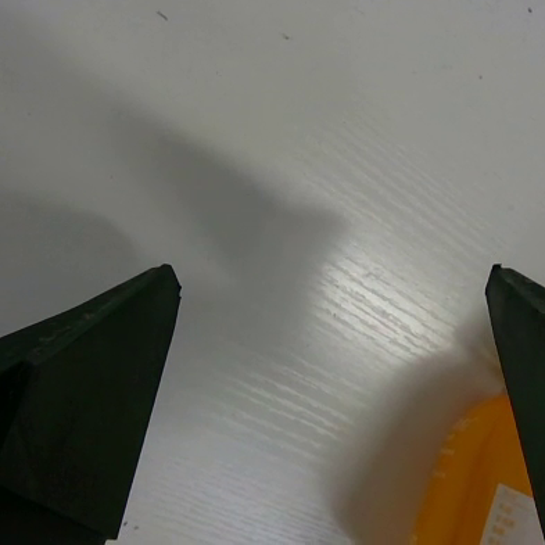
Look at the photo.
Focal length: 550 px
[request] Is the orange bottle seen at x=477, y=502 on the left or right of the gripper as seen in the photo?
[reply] Right.
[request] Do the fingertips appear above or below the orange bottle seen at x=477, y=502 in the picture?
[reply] Above.
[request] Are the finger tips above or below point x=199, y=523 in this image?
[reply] Above.
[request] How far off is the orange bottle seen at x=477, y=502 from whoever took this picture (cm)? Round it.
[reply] 18cm.
